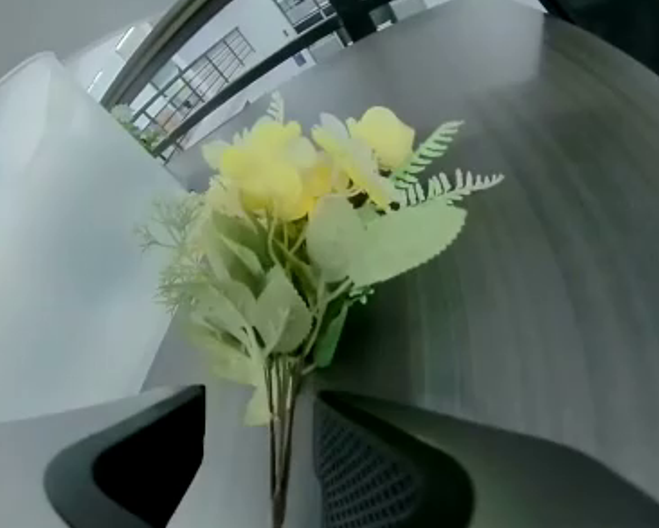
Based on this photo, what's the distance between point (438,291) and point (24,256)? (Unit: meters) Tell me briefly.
I get 0.280m.

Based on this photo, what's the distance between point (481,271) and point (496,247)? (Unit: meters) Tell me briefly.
I get 0.019m.

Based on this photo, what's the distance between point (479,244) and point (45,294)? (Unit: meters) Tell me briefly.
I get 0.302m.

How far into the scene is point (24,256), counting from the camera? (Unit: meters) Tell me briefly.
Looks like 0.113m.

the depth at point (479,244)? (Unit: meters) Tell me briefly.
0.175m.

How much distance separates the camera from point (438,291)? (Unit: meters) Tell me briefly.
0.173m, roughly.

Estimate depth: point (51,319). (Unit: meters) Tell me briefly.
Maybe 0.129m.

